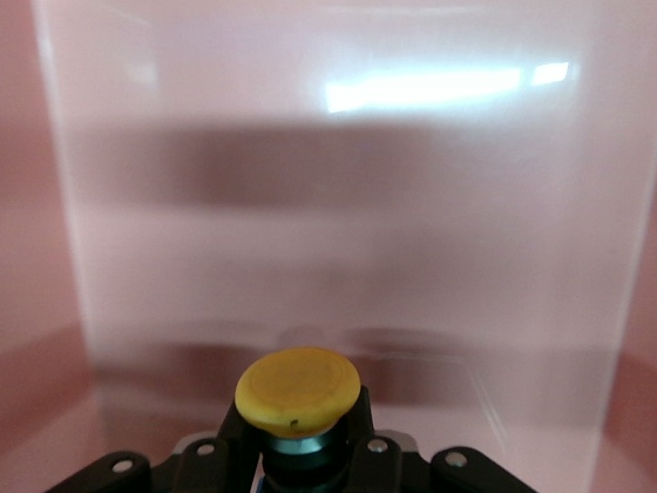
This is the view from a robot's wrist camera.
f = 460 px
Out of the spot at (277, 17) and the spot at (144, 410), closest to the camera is the spot at (277, 17).
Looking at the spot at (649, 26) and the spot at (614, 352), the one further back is the spot at (614, 352).
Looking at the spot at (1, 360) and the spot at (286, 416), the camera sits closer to the spot at (286, 416).
